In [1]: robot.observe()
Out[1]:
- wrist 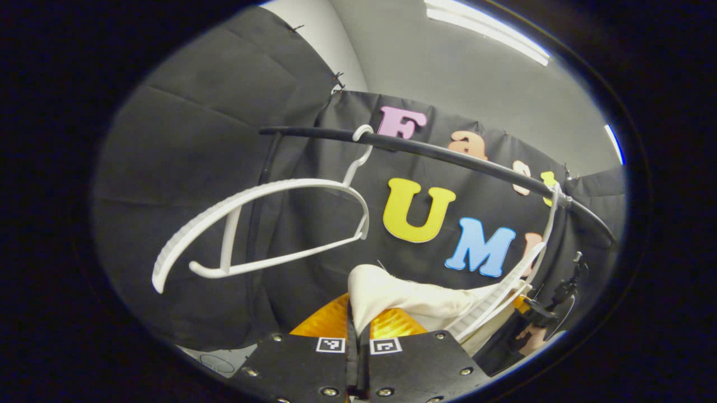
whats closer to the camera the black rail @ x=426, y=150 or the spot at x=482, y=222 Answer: The black rail @ x=426, y=150
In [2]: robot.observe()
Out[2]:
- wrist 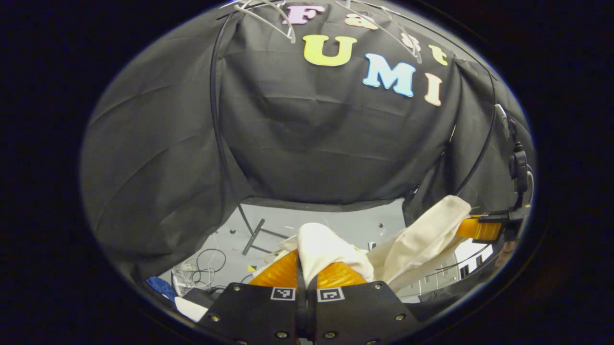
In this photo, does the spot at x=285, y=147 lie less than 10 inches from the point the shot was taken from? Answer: No
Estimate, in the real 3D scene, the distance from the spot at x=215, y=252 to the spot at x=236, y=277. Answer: ~6.6 inches
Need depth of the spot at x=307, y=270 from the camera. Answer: ~3.6 inches
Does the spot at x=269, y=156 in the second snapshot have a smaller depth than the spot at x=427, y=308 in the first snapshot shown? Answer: No
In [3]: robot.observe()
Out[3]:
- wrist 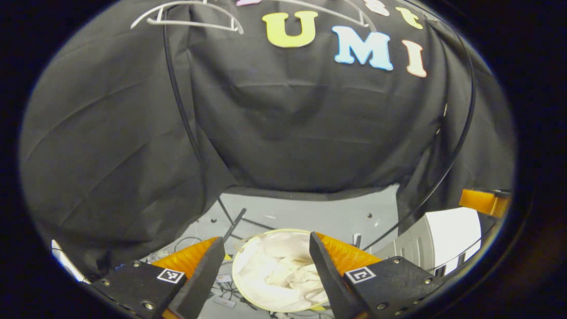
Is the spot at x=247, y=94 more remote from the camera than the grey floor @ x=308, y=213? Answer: No
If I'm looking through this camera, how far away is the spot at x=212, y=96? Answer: ~19.7 inches
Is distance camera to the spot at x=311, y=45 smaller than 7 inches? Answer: No
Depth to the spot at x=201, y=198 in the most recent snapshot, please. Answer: ~30.0 inches
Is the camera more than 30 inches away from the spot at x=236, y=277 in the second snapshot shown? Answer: No
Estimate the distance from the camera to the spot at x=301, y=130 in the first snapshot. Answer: ~10.6 inches
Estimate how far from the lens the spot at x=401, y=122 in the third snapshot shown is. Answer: ~19.4 inches
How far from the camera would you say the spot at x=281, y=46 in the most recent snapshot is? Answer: ~14.8 inches
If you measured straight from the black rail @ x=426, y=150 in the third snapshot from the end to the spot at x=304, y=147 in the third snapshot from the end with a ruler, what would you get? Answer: ~37.6 inches
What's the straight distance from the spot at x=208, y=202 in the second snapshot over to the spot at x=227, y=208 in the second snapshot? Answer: ~5.1 inches
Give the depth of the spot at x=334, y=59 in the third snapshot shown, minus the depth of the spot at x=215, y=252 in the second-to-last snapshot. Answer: -5.5 inches
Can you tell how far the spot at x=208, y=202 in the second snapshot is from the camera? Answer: ~23.7 inches
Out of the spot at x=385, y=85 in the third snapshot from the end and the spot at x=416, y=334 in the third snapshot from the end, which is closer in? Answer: The spot at x=416, y=334 in the third snapshot from the end
